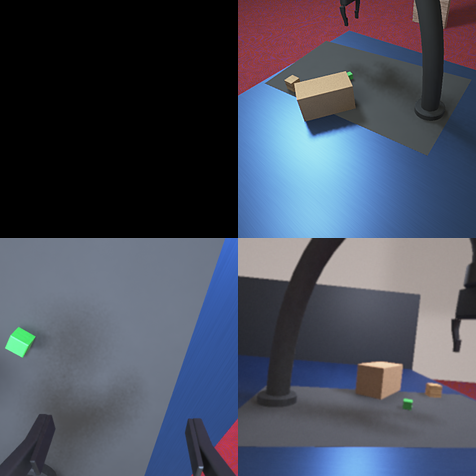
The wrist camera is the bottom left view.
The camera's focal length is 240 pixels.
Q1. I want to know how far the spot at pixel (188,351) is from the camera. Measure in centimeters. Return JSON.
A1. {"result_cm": 28.1}

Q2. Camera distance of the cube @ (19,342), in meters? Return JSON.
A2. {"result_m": 0.277}

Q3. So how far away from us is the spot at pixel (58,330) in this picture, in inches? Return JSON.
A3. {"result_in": 11.3}

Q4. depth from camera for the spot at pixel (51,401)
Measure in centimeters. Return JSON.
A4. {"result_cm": 36.1}

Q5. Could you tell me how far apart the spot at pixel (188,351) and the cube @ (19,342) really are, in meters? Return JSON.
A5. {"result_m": 0.192}

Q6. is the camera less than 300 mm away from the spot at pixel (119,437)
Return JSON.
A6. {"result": false}

